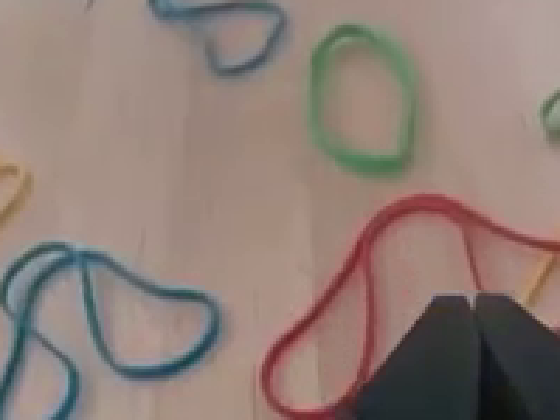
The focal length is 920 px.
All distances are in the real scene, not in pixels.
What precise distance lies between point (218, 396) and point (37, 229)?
10.9 centimetres

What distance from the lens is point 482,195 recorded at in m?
0.27

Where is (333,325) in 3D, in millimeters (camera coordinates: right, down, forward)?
(16, 33, 259)

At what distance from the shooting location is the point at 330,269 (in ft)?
0.90

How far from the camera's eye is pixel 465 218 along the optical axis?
0.878 ft

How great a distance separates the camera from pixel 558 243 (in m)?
0.25

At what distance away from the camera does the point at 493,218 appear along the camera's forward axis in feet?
0.87

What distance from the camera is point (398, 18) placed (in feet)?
1.12

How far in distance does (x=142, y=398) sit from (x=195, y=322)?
27mm

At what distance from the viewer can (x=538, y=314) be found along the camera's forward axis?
0.24 metres

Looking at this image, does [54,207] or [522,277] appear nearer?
[522,277]

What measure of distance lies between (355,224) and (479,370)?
0.19 m

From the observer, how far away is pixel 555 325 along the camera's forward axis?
0.23 meters

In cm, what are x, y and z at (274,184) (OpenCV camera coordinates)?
(-0.1, -0.8, 30.5)

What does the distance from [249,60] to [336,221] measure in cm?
9.6

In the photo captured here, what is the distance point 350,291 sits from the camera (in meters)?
0.27

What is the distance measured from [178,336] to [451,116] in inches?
4.41

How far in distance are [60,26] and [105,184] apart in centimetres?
11.6

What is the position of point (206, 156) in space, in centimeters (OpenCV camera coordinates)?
(-2.5, -1.9, 32.7)
